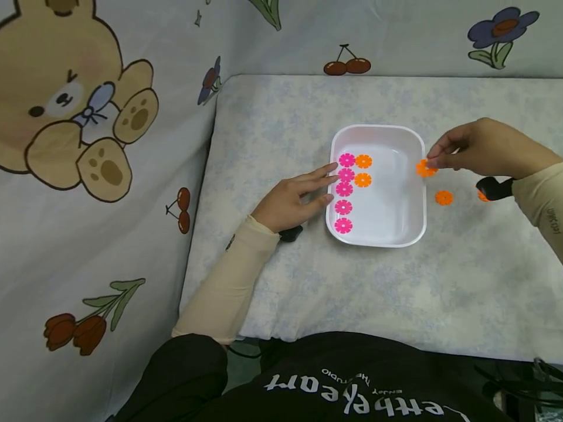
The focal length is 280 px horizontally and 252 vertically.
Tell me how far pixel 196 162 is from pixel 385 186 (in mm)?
392

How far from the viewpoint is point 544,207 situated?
28.1 centimetres

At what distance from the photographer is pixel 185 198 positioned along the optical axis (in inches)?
21.94

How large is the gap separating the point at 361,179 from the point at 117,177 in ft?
1.297

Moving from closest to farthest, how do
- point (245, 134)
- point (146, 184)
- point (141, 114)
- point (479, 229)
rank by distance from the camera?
point (141, 114), point (146, 184), point (479, 229), point (245, 134)

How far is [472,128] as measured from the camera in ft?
1.114

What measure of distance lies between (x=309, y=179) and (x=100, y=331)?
0.352m

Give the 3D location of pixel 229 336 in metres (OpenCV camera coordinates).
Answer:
(-0.081, 0.219, 0.440)

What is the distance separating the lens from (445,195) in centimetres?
49.5

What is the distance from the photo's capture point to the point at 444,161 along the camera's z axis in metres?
0.382

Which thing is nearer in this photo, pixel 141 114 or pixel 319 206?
pixel 141 114

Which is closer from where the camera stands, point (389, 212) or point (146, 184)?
point (146, 184)

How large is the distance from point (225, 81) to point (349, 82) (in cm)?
27.7

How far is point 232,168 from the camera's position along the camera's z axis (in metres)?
0.583

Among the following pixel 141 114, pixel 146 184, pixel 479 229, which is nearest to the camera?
pixel 141 114

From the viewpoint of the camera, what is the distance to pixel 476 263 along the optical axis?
0.453m

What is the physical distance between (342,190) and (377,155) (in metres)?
0.108

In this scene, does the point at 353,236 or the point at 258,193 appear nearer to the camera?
the point at 353,236

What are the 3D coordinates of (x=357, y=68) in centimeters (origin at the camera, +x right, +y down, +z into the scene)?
(16.3, -33.8, 57.7)

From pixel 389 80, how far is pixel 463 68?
14.9cm

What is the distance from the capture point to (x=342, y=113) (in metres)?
0.578

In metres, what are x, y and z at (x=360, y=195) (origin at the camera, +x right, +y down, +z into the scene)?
(0.152, -0.033, 0.517)

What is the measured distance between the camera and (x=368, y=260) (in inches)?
18.96
